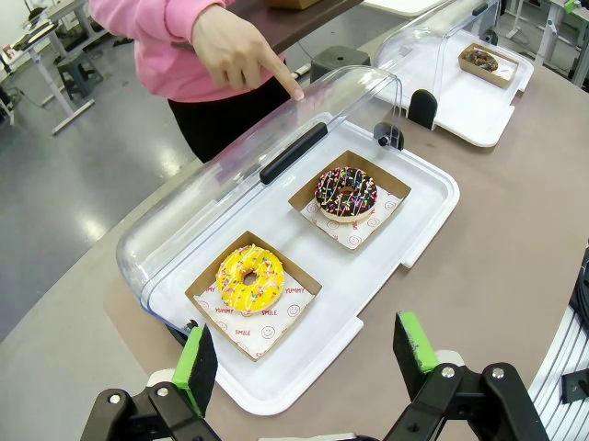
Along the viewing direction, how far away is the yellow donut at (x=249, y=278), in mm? 448
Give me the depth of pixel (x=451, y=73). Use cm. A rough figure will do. 68
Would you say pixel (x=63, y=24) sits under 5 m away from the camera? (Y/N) Y
